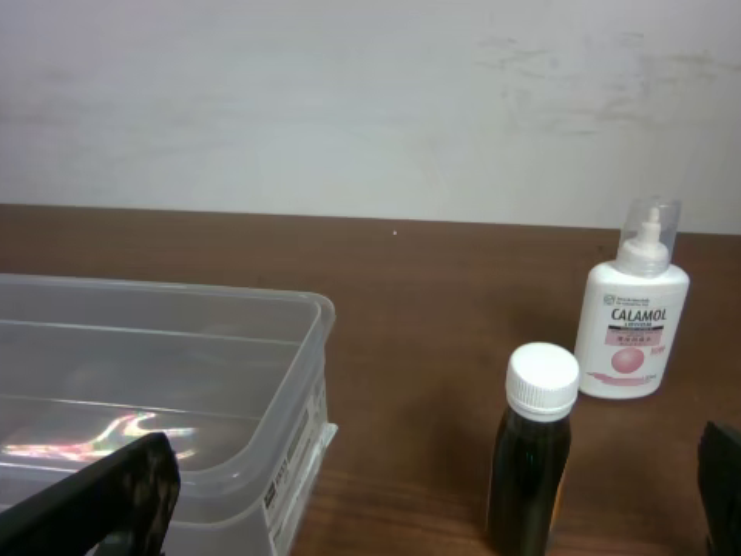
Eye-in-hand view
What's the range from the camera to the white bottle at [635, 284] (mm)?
302
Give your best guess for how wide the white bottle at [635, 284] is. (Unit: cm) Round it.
6
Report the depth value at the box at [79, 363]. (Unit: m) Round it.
0.34
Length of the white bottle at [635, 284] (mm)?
136
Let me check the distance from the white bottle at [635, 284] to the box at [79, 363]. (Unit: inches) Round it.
14
